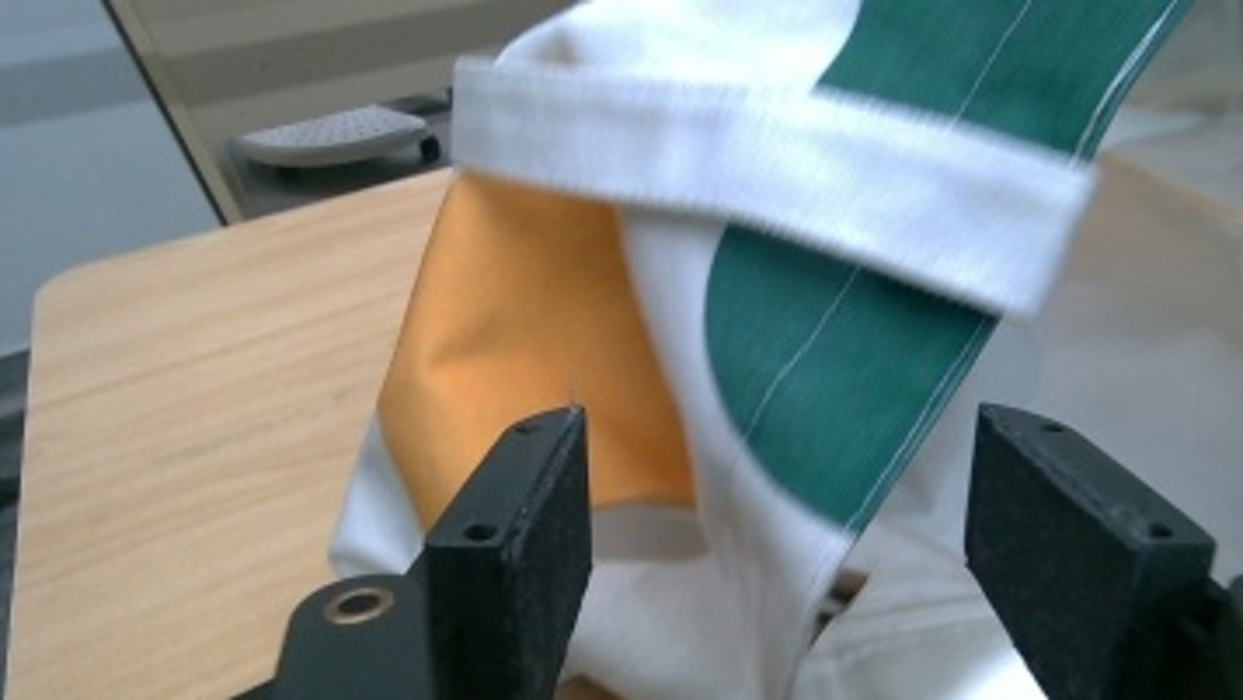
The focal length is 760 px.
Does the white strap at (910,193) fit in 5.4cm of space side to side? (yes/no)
yes

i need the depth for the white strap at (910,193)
11.8cm or so.

